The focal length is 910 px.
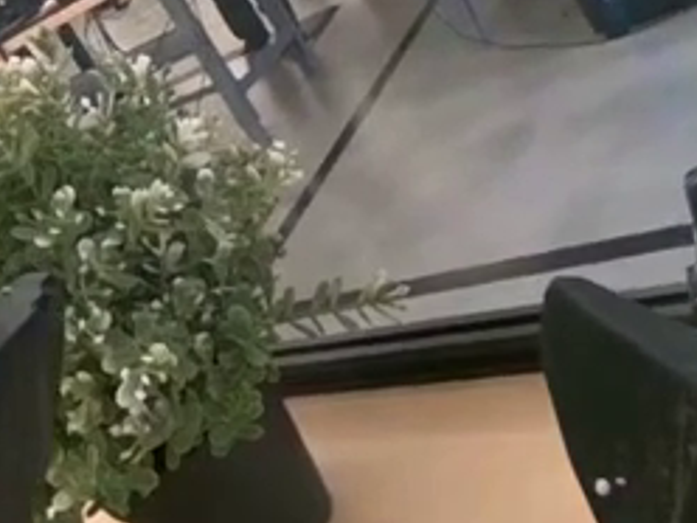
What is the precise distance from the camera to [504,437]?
0.37 meters

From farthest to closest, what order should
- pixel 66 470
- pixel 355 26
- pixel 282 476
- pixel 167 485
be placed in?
pixel 355 26
pixel 282 476
pixel 167 485
pixel 66 470

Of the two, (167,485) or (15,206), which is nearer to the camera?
(15,206)

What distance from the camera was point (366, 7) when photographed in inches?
123.71

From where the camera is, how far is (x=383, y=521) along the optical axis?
36.8 cm

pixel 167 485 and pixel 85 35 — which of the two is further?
pixel 85 35

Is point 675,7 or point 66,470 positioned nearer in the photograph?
point 66,470

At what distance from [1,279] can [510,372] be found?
8.64 inches

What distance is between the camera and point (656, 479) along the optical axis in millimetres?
91

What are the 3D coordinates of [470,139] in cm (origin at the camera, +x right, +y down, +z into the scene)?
(29.2, -30.2, 226.4)

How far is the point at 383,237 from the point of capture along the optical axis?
6.883 ft

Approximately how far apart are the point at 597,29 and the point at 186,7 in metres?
1.29

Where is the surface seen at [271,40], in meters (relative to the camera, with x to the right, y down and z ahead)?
(-0.257, -0.728, 2.952)

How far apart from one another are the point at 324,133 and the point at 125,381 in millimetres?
2368

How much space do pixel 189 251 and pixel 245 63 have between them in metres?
2.79

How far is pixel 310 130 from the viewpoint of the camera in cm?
266.2

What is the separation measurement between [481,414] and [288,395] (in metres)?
0.12

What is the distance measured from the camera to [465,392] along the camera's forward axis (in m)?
0.41

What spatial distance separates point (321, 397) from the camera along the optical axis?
452 mm

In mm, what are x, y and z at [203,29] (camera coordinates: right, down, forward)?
(-471, -752, 2876)

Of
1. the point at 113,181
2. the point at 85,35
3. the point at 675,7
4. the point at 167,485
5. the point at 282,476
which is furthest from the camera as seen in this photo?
the point at 85,35

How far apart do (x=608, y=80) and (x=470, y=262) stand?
25.00 inches

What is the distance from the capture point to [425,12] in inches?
114.60
